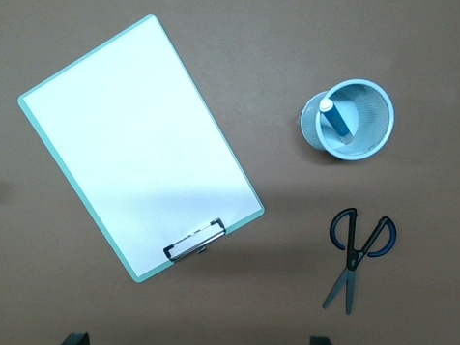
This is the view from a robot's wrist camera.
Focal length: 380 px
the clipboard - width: 220 mm.
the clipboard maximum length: 310 mm.
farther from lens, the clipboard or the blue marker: The clipboard.
